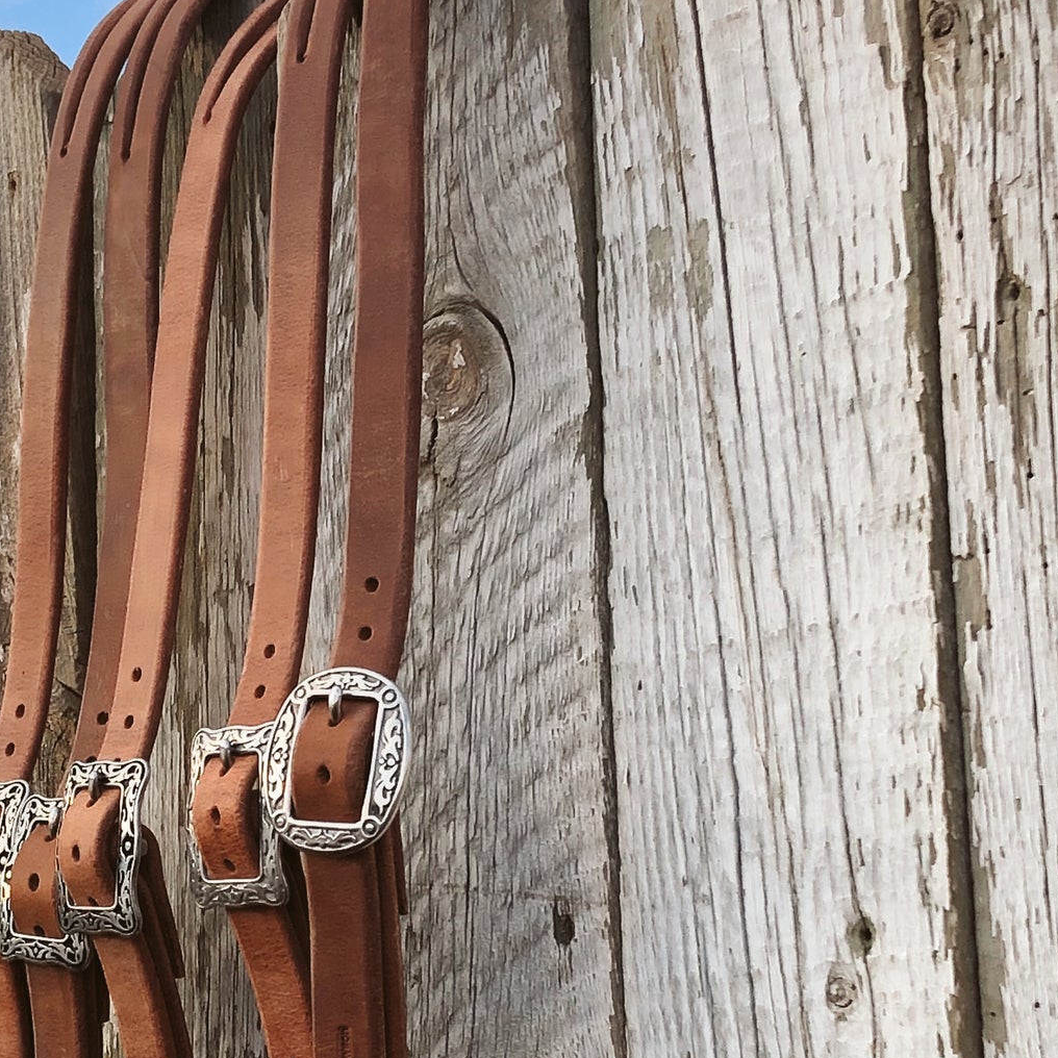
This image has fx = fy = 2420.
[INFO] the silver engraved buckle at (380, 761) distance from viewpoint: 61.1cm
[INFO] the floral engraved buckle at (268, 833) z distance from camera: 63.0cm
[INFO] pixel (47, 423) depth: 73.8cm
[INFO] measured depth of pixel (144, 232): 73.0cm
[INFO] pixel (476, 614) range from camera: 68.6cm
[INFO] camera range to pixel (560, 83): 67.8cm
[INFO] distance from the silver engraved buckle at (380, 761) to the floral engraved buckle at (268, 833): 3.9cm
